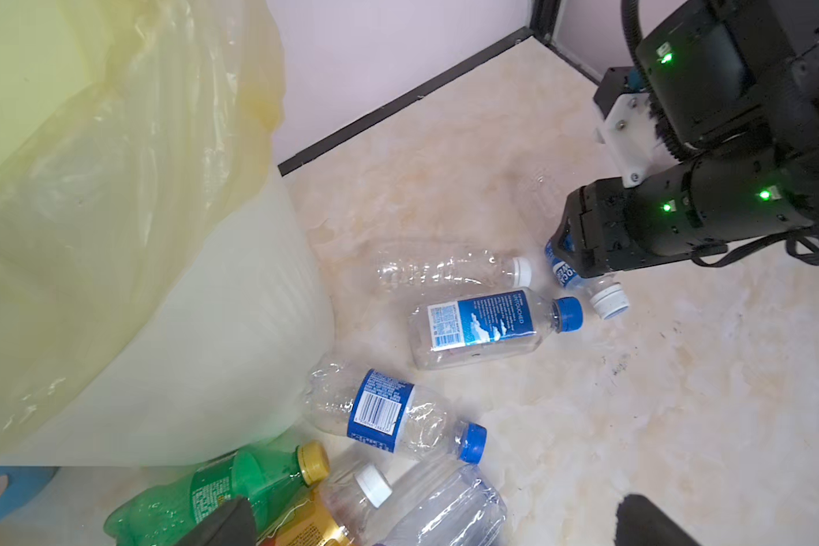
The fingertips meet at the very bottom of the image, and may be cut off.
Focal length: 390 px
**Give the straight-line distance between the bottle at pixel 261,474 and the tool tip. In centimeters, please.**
The bottle at pixel 261,474 sits 26.0 centimeters from the gripper's fingertips.

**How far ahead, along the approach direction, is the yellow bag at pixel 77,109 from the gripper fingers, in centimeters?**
The remaining forward travel before the fingers are even with the yellow bag at pixel 77,109 is 5.6 centimeters.

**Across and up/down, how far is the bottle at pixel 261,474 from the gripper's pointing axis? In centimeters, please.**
In the gripper's frame, pointing the fingers straight at the bottle at pixel 261,474 calls for a shift of 13.1 centimeters left and 16.3 centimeters down.

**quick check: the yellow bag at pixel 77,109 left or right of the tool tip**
The yellow bag at pixel 77,109 lies to the gripper's left.

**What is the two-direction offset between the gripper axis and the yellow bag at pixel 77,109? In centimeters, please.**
In gripper coordinates, pointing the fingers straight at the yellow bag at pixel 77,109 calls for a shift of 9.6 centimeters left and 8.4 centimeters up.

